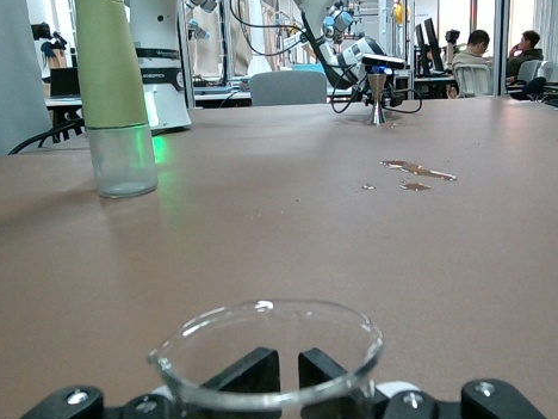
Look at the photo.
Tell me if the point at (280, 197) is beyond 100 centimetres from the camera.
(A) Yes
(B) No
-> B
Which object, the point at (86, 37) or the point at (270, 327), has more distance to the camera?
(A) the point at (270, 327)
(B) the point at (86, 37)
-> B
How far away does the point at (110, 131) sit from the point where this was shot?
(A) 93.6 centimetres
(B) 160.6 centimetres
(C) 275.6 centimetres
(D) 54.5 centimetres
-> D
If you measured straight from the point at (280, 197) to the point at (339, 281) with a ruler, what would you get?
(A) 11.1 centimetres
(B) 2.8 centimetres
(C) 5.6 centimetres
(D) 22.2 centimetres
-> D
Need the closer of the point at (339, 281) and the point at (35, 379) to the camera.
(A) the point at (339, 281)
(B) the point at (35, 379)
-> B
